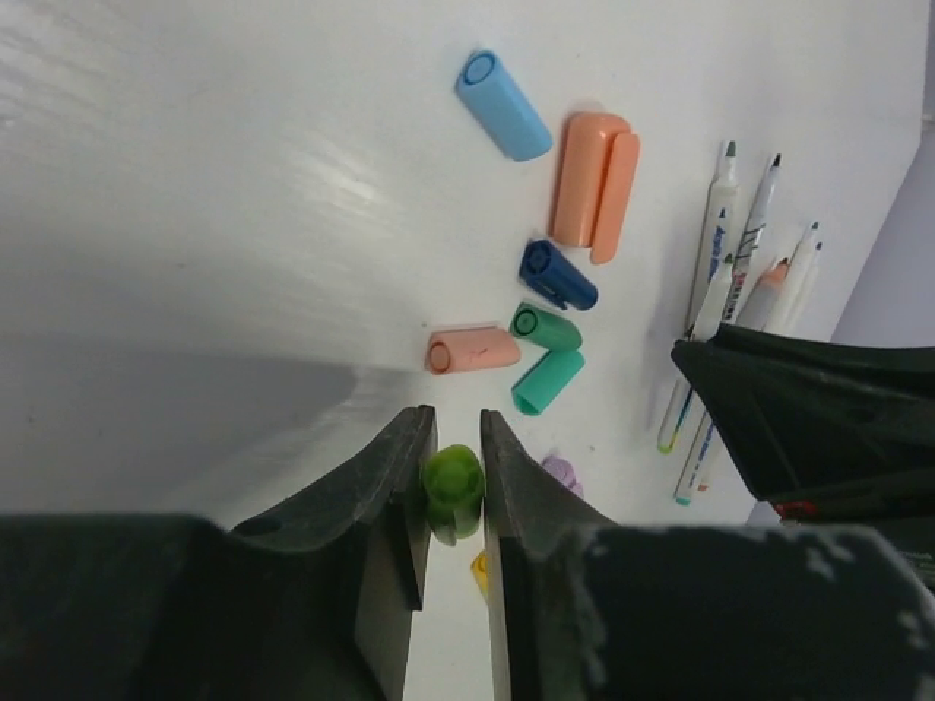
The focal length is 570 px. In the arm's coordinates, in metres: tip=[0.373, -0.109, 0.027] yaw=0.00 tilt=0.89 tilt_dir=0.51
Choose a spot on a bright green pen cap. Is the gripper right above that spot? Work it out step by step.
Bright green pen cap: at (450, 489)
Going straight down, the gripper lands at: (401, 386)
Error right in the image ≈ -0.023 m, after correcting for the viewing angle (in raw pixels, the point is right of the landing spot)
Error up in the image ≈ 0.004 m
Image right, in the arm's axes = (cos(yaw), sin(yaw)) = (cos(0.00), sin(0.00)) = (1.000, 0.000)
Image up, in the arm's axes = (-sin(yaw), cos(yaw)) = (0.000, 1.000)
Move = error right × image right + error up × image up = -0.023 × (1.000, 0.000) + 0.004 × (0.000, 1.000) = (-0.023, 0.004) m
Target = tip + move = (0.373, -0.109) + (-0.023, 0.004) = (0.350, -0.105) m
Distance to move = √((-0.023)² + 0.004²) = 0.023 m
Lined up (within 0.02 m)? 0.023 ≥ 0.02, so no
